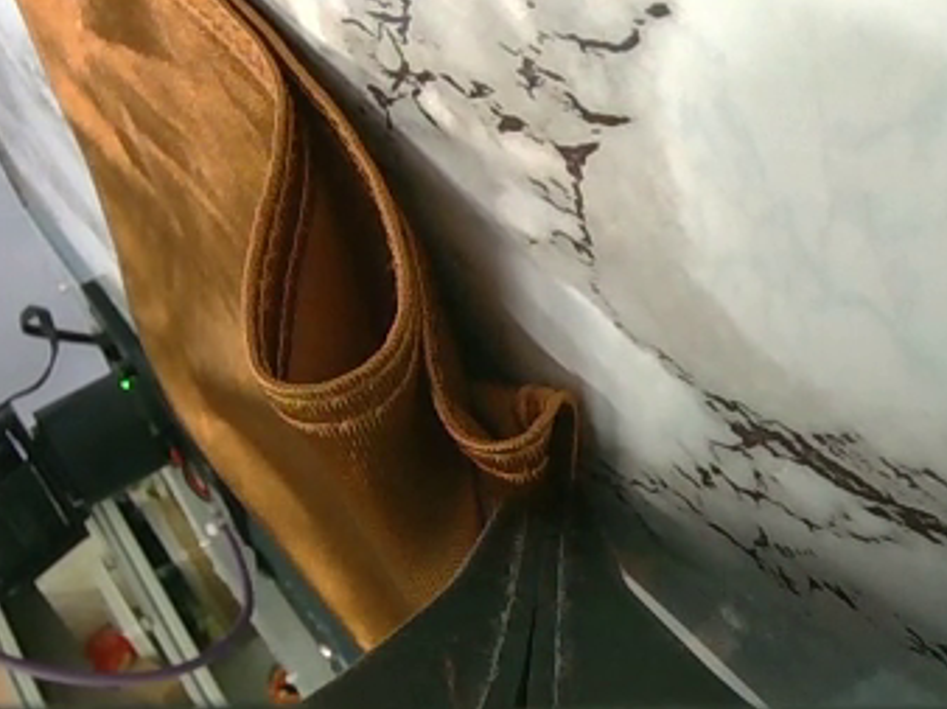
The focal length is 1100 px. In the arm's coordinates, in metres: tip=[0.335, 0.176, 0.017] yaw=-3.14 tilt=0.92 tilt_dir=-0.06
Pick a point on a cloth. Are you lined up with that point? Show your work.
Cloth: pixel (273, 270)
Spot straight below the gripper: (571, 505)
Gap right in the image: about -0.049 m
Gap up in the image: about 0.017 m
Image right, in the arm's axes = (cos(yaw), sin(yaw)) = (cos(-3.14), sin(-3.14)) = (-1.000, -0.002)
Image up, in the arm's axes = (-sin(yaw), cos(yaw)) = (0.002, -1.000)
Move = gap right * image right + gap up * image up = -0.049 * (-1.000, -0.002) + 0.017 * (0.002, -1.000) = (0.049, -0.017) m
Target = tip + move = (0.335, 0.176) + (0.049, -0.017) = (0.384, 0.159) m
Length of the move = sqrt(0.049^2 + (-0.017)^2) = 0.052 m
Lined up (within 0.02 m)? 0.052 >= 0.02, so no
